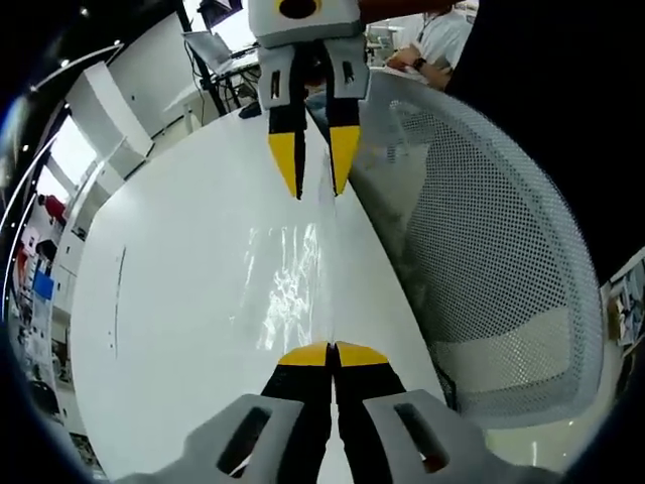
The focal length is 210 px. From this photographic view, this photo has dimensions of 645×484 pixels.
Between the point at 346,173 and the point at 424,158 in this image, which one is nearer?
the point at 346,173

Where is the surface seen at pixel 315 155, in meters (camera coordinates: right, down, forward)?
(-0.023, -0.162, 0.370)

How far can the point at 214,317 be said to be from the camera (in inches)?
10.02

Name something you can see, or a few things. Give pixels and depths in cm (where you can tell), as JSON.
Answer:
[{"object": "white desk", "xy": [181, 304], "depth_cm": 27.2}, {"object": "white mesh chair", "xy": [484, 262]}, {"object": "clear bag", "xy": [297, 287]}]

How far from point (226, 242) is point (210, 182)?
0.609 feet

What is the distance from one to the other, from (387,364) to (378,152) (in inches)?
11.10

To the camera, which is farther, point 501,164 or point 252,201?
point 252,201

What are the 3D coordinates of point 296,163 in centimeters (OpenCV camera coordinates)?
(-2.2, -5.6, 14.2)

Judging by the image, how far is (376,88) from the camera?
0.24 meters

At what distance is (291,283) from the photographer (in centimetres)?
26.0

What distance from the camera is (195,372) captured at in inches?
8.54

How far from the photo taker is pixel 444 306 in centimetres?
22.6

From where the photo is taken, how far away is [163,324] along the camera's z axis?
0.26 meters

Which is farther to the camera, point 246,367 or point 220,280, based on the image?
point 220,280

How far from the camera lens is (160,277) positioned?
1.000 feet

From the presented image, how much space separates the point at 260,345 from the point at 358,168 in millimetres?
287

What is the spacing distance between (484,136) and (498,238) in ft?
0.33

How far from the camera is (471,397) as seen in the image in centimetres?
14.6
